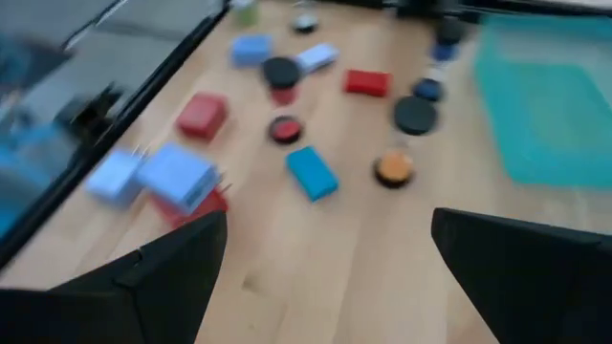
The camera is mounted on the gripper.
1. If only the red block at (368, 82) can be moved, which way, left or right, should it go in the camera image to line up with the gripper?
A) right
B) left
B
2. If you rotated this photo by 180 degrees, would the red block at (368, 82) be the higher of the two, compared with the blue block at (317, 180)?
A) no
B) yes
A
3. If the camera image were accidentally flipped horizontally twice, which side of the gripper would the red block at (368, 82) be on, right or left?
A) left
B) right
B
